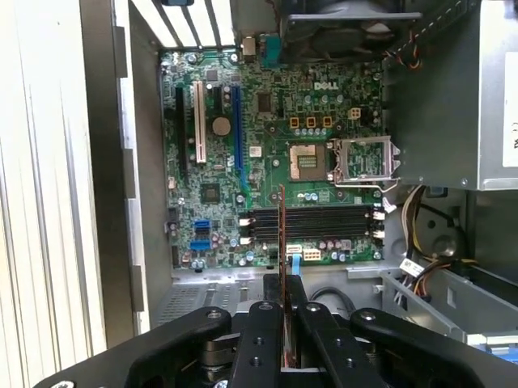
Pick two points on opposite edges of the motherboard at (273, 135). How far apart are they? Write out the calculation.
Actual size ~ 23.4 cm
Edges: (270, 39), (277, 259)
Apparent size = sqrt((277 - 270)**2 + (259 - 39)**2) = 220 px
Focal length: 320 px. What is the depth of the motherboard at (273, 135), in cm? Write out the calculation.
Depth = focal length * actual size / apparent size = 320 * 23.4 / 220 = 34.0 cm
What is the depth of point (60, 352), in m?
0.387
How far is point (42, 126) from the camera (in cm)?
35.8
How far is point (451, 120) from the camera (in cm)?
25.1
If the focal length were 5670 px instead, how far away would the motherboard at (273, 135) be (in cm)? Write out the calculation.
Depth = focal length * actual size / apparent size = 5670 * 23.4 / 220 = 603.1 cm
